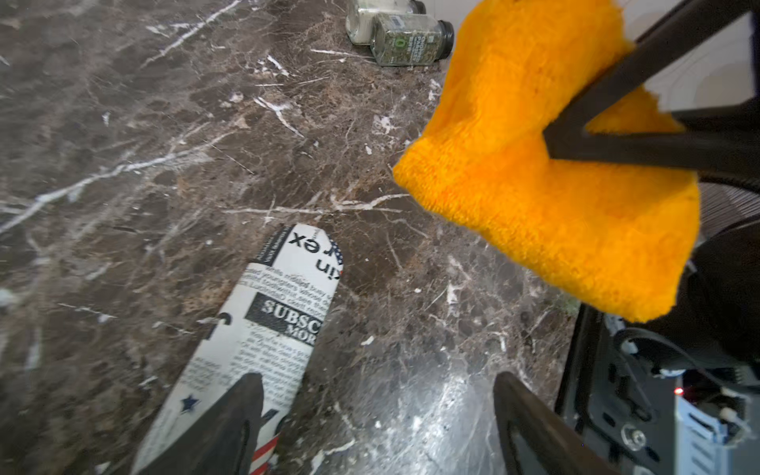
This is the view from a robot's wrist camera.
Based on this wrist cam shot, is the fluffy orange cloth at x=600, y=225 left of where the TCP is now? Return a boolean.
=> False
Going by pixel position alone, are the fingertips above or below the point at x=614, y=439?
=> Above
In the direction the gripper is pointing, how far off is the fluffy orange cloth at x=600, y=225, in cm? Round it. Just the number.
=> 4
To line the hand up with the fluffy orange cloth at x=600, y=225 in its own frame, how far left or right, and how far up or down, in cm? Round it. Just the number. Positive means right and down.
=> 9, -4
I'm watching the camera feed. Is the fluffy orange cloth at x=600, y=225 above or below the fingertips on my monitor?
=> Above
